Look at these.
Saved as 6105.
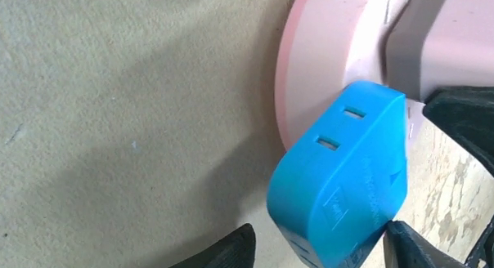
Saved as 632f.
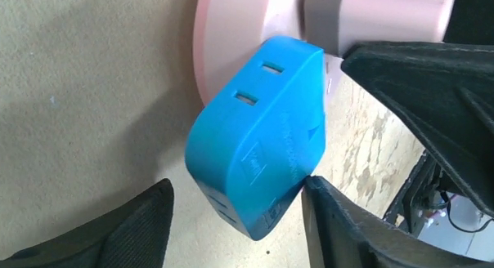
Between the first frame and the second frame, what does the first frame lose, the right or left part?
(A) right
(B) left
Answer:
(A) right
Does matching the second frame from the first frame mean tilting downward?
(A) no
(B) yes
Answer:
(B) yes
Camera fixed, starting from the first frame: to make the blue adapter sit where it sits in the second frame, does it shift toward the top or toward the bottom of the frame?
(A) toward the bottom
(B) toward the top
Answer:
(B) toward the top
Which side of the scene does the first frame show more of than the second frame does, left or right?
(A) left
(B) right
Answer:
(A) left
